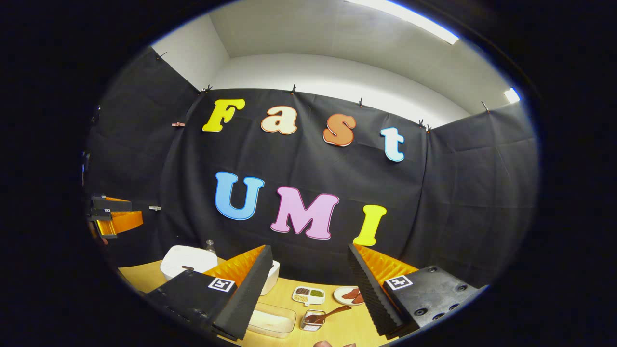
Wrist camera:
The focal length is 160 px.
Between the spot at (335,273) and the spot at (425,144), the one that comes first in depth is the spot at (335,273).
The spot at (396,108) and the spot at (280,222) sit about 65.1 in from each other.
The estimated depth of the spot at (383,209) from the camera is 34.8 in.
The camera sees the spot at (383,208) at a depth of 34.8 in.
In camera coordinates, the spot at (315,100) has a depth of 41.5 in.
